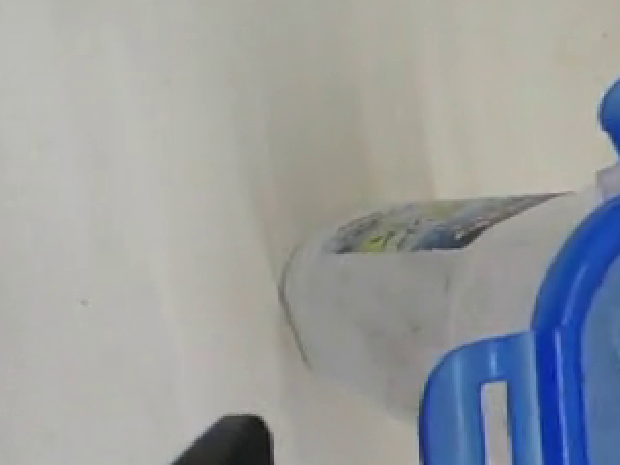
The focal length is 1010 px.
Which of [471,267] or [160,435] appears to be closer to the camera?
[471,267]

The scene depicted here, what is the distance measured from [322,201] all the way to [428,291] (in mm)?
107

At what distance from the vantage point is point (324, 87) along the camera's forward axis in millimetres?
352

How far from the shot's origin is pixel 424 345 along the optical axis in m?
0.252

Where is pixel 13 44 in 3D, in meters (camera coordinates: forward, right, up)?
(0.313, -0.087, 0.056)

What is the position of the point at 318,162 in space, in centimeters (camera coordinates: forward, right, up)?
(35.3, 0.3, 2.4)

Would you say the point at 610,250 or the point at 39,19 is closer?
the point at 610,250

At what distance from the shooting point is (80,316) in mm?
325

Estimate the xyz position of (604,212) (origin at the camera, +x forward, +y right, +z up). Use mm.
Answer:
(184, 55, 4)

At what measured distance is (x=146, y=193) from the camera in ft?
1.084

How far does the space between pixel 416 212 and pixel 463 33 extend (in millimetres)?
101

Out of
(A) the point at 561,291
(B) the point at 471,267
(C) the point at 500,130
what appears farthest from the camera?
(C) the point at 500,130

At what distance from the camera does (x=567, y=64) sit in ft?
1.285

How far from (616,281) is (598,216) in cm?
1.3

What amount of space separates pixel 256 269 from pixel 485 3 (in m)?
0.133

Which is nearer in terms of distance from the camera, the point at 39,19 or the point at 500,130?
the point at 39,19

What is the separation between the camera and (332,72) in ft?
1.158

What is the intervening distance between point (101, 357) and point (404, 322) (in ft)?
0.365

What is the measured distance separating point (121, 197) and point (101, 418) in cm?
7.0

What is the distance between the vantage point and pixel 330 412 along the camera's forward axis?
0.360 m

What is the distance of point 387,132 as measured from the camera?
362 millimetres

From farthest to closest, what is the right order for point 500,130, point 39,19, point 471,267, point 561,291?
point 500,130 → point 39,19 → point 471,267 → point 561,291

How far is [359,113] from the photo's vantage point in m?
0.358
